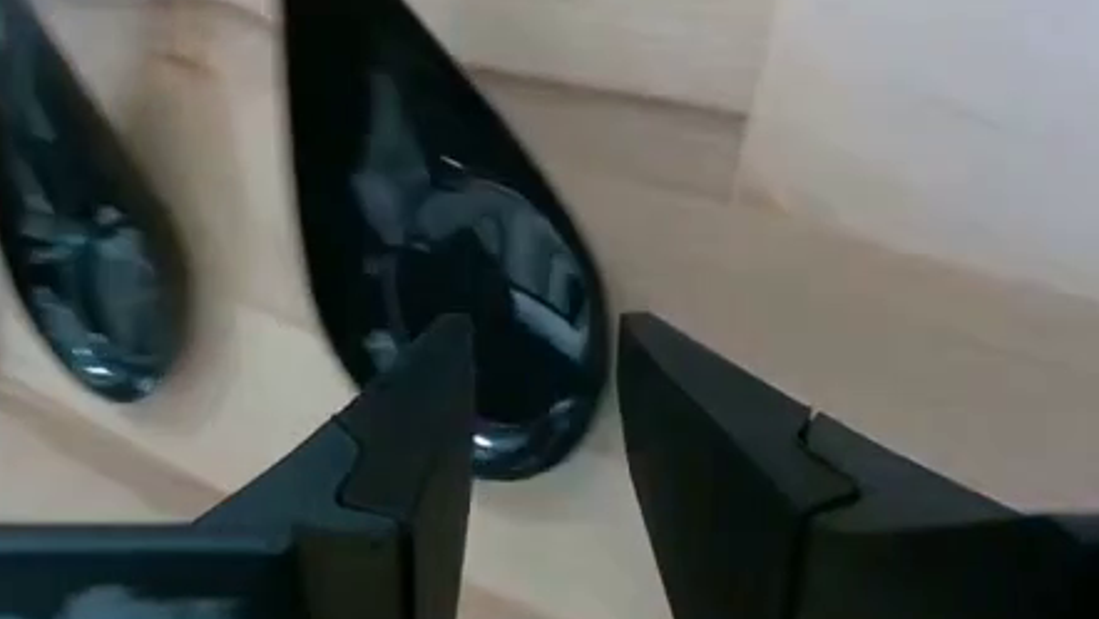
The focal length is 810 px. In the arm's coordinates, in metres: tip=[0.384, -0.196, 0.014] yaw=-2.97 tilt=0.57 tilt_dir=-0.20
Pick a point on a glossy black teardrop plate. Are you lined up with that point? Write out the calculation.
Glossy black teardrop plate: pixel (436, 224)
Going straight down, the gripper lands at: (590, 337)
Error right in the picture ~ -0.023 m
Error up in the picture ~ 0.015 m
Picture right, in the arm's axes = (cos(yaw), sin(yaw)) = (cos(-2.97), sin(-2.97)) = (-0.985, -0.171)
Picture up, in the arm's axes = (-sin(yaw), cos(yaw)) = (0.171, -0.985)
Move = error right * picture right + error up * picture up = -0.023 * (-0.985, -0.171) + 0.015 * (0.171, -0.985) = (0.025, -0.011) m
New position = tip + move = (0.384, -0.196) + (0.025, -0.011) = (0.409, -0.207) m
Length of the move = sqrt(0.025**2 + (-0.011)**2) = 0.027 m
Lined up (within 0.02 m)? 0.027 >= 0.02, so no
